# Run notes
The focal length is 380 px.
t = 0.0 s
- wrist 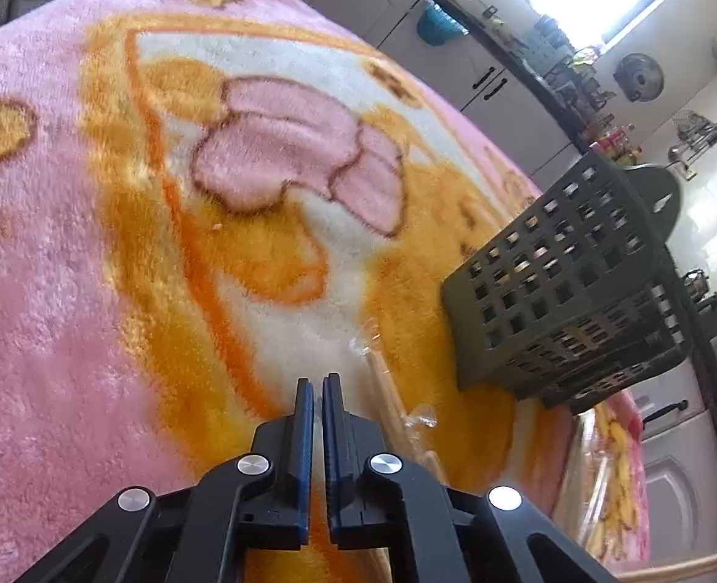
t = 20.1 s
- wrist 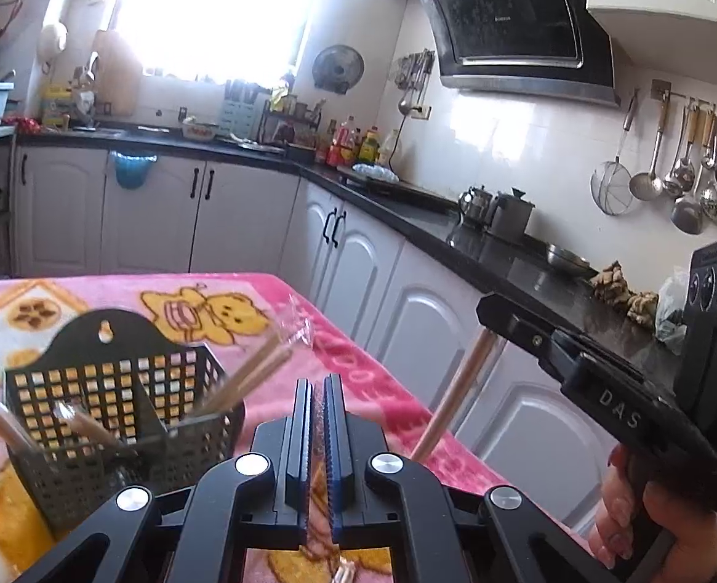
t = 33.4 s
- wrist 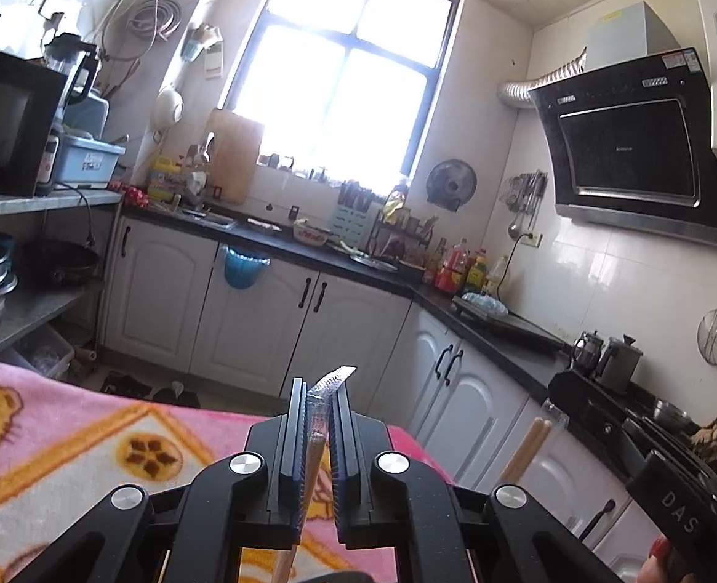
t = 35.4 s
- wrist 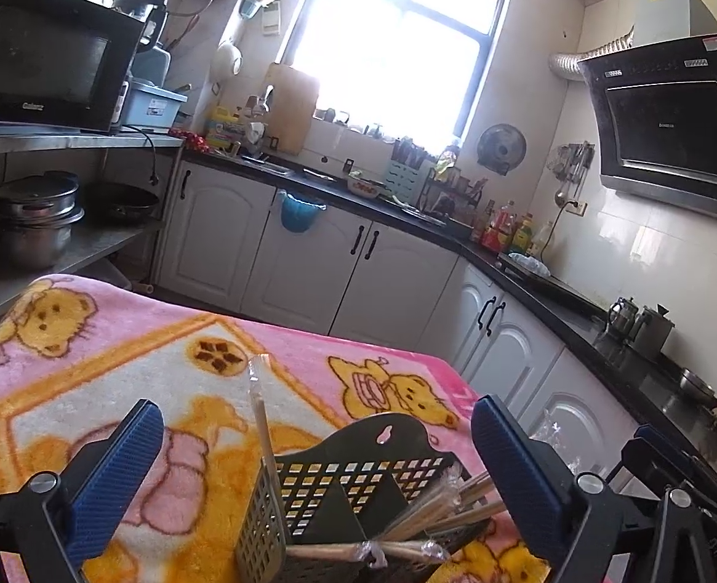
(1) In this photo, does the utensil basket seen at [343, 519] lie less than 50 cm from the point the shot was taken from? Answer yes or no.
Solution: yes
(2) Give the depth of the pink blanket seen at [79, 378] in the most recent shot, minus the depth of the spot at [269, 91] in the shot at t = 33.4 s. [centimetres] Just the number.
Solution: -154.4
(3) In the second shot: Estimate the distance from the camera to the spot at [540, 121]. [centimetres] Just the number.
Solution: 116.7
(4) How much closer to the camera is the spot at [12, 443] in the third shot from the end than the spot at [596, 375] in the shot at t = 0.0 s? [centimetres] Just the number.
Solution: 8.0
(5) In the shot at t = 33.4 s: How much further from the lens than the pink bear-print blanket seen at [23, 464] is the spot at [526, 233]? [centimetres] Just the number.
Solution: 155.4
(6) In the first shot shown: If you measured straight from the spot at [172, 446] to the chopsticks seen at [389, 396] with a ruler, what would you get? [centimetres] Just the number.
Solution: 8.7
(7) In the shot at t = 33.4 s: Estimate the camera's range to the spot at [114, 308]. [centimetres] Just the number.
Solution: 133.5
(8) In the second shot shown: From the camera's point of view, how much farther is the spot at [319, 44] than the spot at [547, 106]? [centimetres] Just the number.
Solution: 69.0
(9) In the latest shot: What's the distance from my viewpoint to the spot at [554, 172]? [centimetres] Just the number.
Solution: 192.6
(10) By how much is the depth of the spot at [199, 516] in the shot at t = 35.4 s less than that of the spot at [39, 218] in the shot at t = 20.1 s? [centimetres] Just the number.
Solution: 85.8
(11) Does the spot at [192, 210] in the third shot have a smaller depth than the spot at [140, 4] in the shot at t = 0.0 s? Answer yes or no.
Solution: no
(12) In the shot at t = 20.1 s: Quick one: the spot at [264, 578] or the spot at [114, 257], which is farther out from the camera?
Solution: spot at [114, 257]
